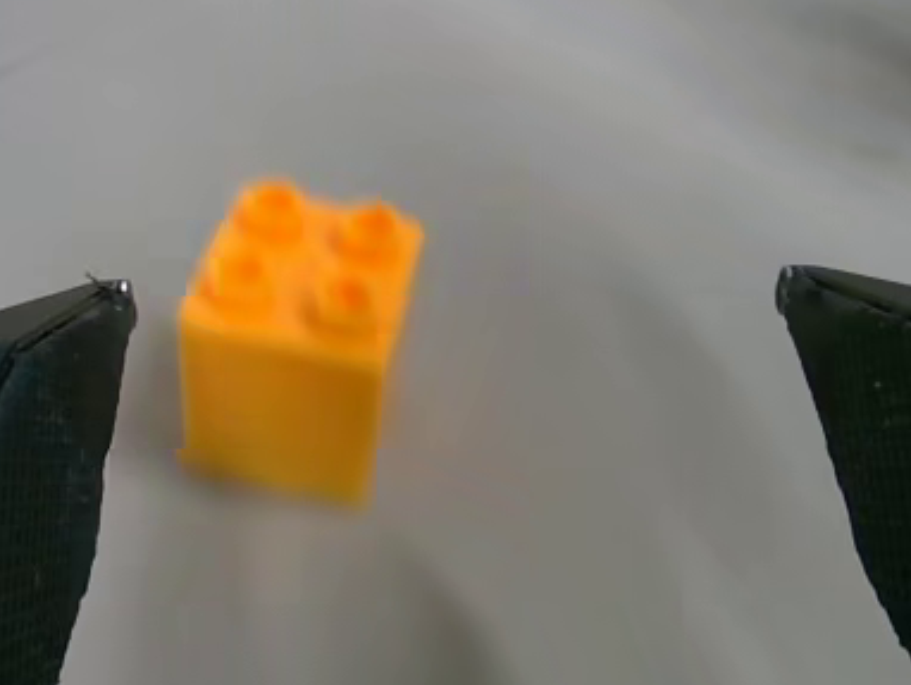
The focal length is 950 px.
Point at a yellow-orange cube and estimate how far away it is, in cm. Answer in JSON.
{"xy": [299, 332], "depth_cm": 13.2}
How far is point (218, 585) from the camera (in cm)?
13.9
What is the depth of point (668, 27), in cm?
27.5
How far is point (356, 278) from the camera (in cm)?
13.8
